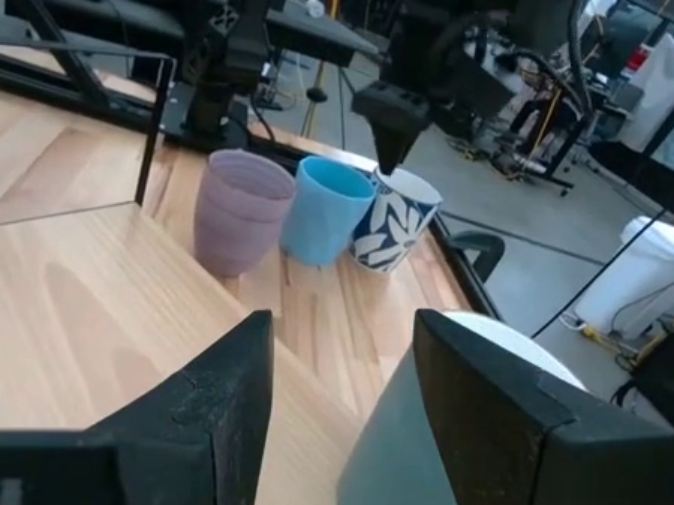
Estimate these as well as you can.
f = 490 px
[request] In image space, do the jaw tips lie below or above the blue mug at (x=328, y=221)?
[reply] below
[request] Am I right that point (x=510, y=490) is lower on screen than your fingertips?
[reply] yes
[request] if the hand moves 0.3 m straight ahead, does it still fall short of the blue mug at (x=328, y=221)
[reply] yes
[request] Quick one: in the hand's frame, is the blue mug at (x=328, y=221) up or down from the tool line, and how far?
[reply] down: 0.102 m
